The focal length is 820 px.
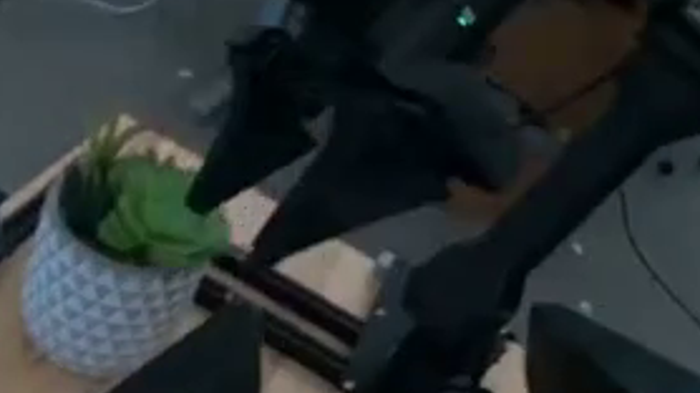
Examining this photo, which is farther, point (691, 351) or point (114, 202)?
point (691, 351)

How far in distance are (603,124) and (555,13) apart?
186.8 cm

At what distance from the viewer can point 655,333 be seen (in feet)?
8.442

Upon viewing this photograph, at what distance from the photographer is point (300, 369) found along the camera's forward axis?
732mm

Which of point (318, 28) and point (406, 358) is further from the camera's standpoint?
point (406, 358)

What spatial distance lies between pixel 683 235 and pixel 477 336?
9.047 feet

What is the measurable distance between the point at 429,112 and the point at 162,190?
0.324 meters

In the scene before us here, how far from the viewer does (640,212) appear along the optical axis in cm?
315.3

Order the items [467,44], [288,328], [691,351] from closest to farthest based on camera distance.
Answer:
[467,44] → [288,328] → [691,351]

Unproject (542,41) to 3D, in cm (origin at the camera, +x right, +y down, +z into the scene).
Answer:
(56.5, -45.6, 241.7)

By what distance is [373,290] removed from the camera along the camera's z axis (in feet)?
2.775

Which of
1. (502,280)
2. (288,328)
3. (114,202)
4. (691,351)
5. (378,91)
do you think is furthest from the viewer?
(691,351)

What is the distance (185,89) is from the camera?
2524mm

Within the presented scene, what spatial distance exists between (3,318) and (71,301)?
0.307 feet

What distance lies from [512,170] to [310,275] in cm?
51.9

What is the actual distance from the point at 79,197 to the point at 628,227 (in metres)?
2.728

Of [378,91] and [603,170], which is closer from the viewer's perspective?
[378,91]

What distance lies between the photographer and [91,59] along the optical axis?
2.429 m

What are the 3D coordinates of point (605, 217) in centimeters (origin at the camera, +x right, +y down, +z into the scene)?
(93.3, 7.8, 300.5)

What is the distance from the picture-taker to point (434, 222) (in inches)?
94.53

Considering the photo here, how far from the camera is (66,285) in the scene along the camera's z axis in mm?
577

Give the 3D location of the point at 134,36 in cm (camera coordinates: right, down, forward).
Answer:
(-69.8, -51.7, 262.5)

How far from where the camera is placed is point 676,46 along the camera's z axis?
0.572m
